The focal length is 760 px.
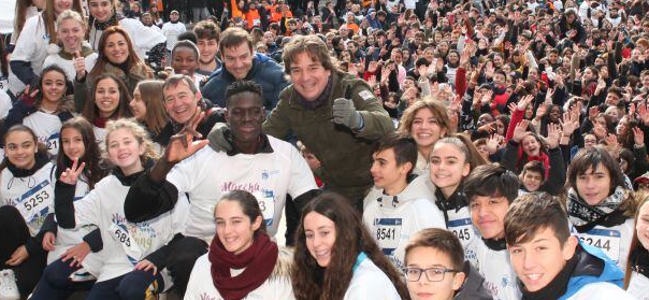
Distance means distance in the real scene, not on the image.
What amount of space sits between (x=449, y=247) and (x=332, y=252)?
767mm

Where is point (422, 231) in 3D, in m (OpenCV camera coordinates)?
(0.37, 0.31, 2.83)

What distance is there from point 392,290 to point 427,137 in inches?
50.5

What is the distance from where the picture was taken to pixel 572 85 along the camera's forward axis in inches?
456

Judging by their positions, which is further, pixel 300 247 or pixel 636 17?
pixel 636 17

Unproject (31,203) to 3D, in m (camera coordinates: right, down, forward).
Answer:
(-1.94, 0.36, 5.26)

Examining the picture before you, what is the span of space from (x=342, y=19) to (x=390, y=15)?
52.2 inches

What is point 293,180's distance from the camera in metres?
4.44

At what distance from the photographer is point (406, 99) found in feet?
29.1

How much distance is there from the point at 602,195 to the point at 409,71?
29.9ft

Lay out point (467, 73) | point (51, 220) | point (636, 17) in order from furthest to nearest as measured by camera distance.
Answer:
point (636, 17)
point (467, 73)
point (51, 220)

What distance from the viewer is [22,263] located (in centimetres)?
516

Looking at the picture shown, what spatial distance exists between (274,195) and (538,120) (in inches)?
125

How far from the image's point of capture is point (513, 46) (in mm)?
15363

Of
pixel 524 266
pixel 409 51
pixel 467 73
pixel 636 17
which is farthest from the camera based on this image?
pixel 636 17

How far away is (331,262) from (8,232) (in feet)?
9.09

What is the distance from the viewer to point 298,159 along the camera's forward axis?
4433 mm

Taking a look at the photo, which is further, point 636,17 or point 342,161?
point 636,17

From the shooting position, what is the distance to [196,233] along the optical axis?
466 cm

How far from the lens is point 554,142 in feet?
18.1

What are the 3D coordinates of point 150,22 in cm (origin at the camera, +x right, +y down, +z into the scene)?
(-276, -205, 1247)

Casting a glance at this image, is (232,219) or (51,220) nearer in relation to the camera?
(232,219)

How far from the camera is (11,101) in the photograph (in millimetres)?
6404
